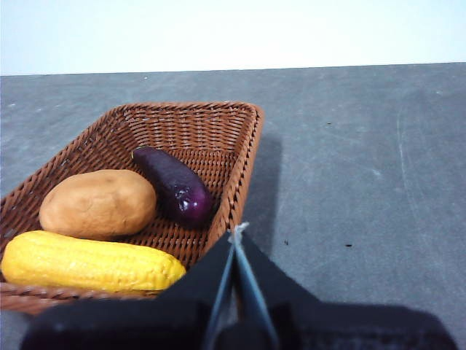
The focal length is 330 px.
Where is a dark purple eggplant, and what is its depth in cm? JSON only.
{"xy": [175, 186], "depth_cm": 28.0}
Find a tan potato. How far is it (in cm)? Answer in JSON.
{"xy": [98, 205], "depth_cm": 24.9}
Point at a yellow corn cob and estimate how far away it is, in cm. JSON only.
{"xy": [91, 263], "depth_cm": 21.7}
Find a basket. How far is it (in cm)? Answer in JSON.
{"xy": [240, 156], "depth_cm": 30.2}
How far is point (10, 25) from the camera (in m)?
0.734
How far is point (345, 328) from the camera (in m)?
0.053
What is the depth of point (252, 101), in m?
0.568
